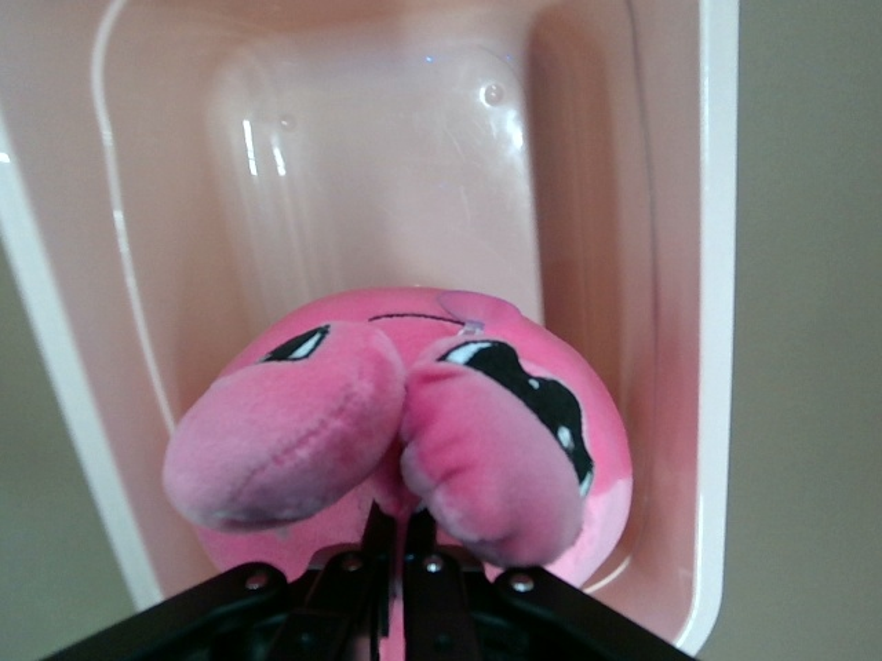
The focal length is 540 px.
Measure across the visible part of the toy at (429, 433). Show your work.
Real size ≈ 13.8 cm
Endpoints: (178, 428), (624, 438)
Apparent size = √((624 − 178)² + (438 − 428)²) = 446 px
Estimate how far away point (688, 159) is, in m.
0.176
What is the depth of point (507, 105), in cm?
28.7
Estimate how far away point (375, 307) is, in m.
0.184
